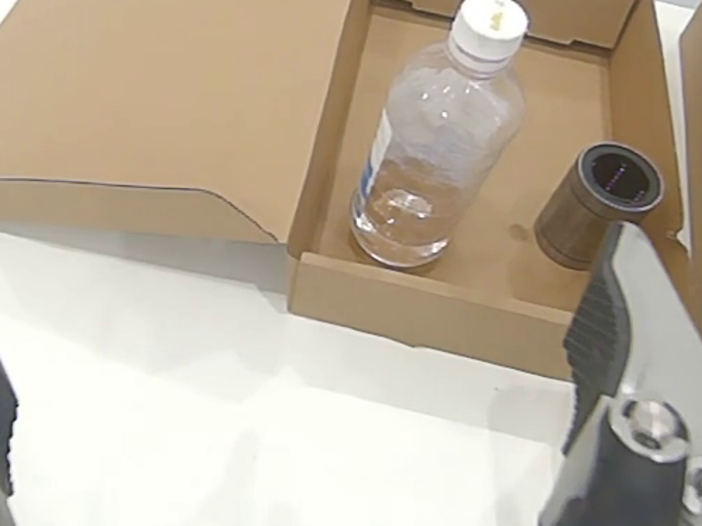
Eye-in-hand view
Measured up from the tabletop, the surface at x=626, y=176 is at 2.5 in.
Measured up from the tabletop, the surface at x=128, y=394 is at 0.0 in.
